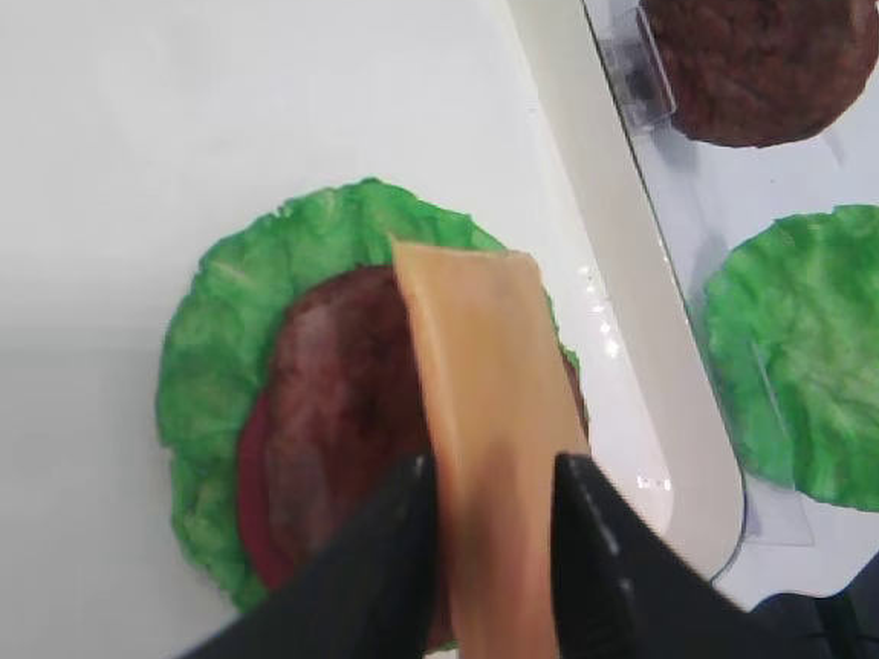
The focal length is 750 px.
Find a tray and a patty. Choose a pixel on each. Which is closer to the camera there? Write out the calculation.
Tray: at (171, 106), depth ≈ 19.1 cm
Patty: at (769, 57), depth ≈ 26.4 cm
Comparison: 19.1 < 26.4
Closer to the camera: tray
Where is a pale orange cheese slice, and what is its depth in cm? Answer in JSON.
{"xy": [486, 474], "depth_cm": 12.0}
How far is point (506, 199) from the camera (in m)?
0.252
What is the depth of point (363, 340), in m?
0.165
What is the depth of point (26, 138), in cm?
17.1
